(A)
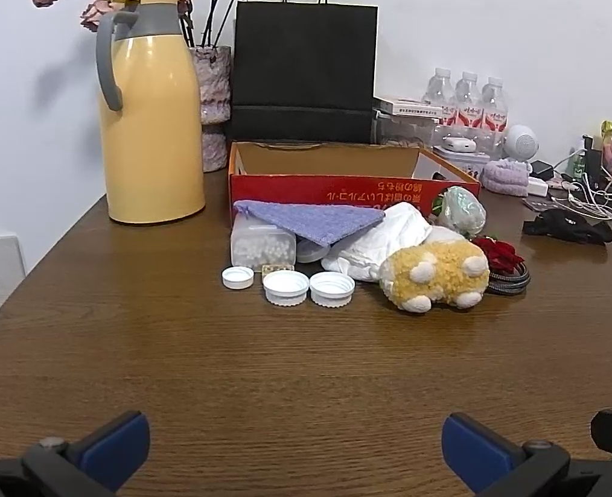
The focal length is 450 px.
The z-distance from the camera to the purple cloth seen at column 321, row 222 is 44.9 cm.
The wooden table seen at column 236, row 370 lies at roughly 31.2 cm from the camera.
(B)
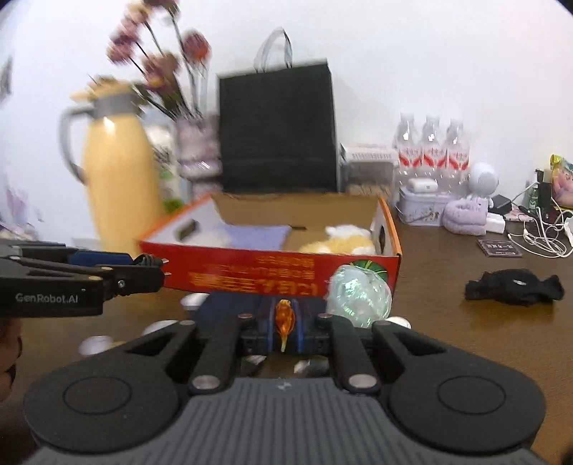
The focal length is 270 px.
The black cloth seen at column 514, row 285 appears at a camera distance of 23.1 cm.
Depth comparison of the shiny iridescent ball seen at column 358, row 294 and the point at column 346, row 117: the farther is the point at column 346, row 117.
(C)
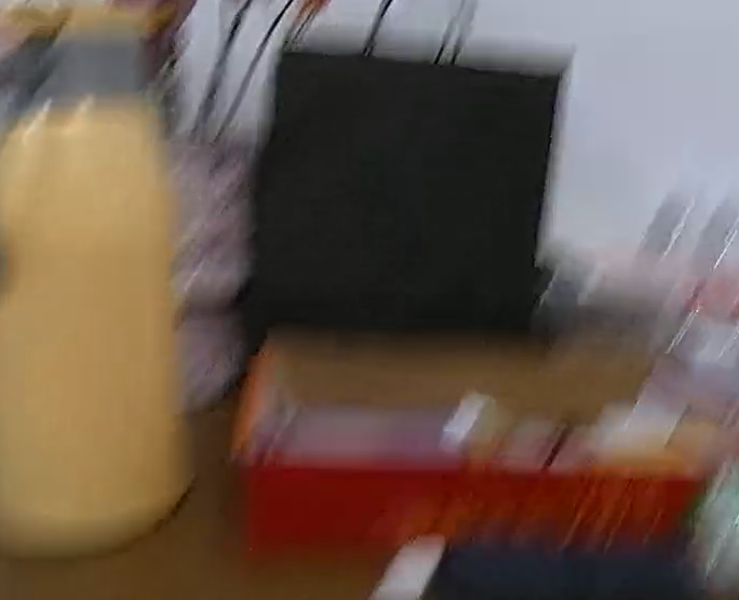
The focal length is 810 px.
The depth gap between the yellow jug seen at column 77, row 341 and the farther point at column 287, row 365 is 20.6 cm.
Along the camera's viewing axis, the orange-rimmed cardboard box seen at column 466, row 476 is 42.4 cm out.
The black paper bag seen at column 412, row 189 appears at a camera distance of 69.5 cm.
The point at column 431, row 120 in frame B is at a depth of 50.1 cm.
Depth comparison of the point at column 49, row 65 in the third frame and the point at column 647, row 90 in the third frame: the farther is the point at column 647, row 90 in the third frame.
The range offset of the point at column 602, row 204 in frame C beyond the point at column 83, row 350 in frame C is 37.7 cm.
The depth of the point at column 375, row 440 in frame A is 25.3 cm.
